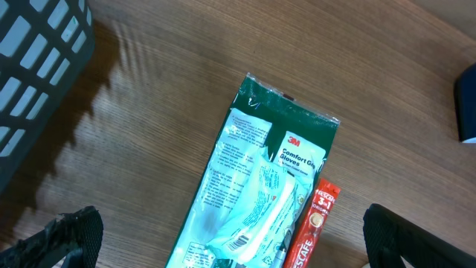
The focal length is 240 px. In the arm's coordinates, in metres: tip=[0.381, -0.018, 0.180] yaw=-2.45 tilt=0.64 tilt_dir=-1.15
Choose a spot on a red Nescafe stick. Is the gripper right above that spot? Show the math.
Red Nescafe stick: pixel (328, 190)
Spot straight below the gripper: (205, 188)
Gap right in the image ≈ 0.155 m
Gap up in the image ≈ -0.004 m
Image right, in the arm's axes = (cos(yaw), sin(yaw)) = (cos(-2.45), sin(-2.45)) = (-0.770, -0.638)
Image up, in the arm's axes = (-sin(yaw), cos(yaw)) = (0.638, -0.770)
Move = gap right * image right + gap up * image up = 0.155 * (-0.770, -0.638) + (-0.004) * (0.638, -0.770) = (-0.122, -0.096) m
Goal = tip + move = (0.381, -0.018) + (-0.122, -0.096) = (0.259, -0.114) m
Distance to move = sqrt((-0.122)^2 + (-0.096)^2) = 0.155 m
Lined up (within 0.02 m)? 0.155 >= 0.02, so no
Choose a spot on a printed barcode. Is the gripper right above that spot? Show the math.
Printed barcode: pixel (240, 242)
Spot straight below the gripper: (205, 188)
Gap right in the image ≈ 0.035 m
Gap up in the image ≈ -0.051 m
Image right, in the arm's axes = (cos(yaw), sin(yaw)) = (cos(-2.45), sin(-2.45)) = (-0.770, -0.638)
Image up, in the arm's axes = (-sin(yaw), cos(yaw)) = (0.638, -0.770)
Move = gap right * image right + gap up * image up = 0.035 * (-0.770, -0.638) + (-0.051) * (0.638, -0.770) = (-0.059, 0.017) m
Goal = tip + move = (0.381, -0.018) + (-0.059, 0.017) = (0.322, -0.001) m
Distance to move = sqrt((-0.059)^2 + 0.017^2) = 0.061 m
Lined up (within 0.02 m)? 0.061 >= 0.02, so no
